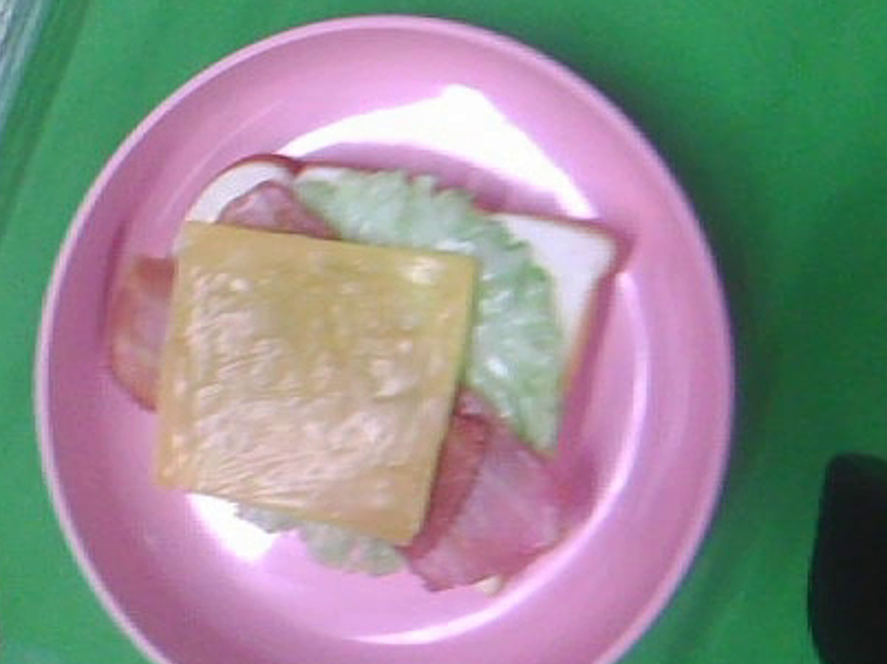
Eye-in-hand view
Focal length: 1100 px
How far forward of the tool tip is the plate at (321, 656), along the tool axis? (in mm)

171

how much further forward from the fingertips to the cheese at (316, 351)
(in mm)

183

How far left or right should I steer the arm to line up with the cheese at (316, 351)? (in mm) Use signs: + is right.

-14

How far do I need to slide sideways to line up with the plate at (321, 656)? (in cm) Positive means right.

-1.4

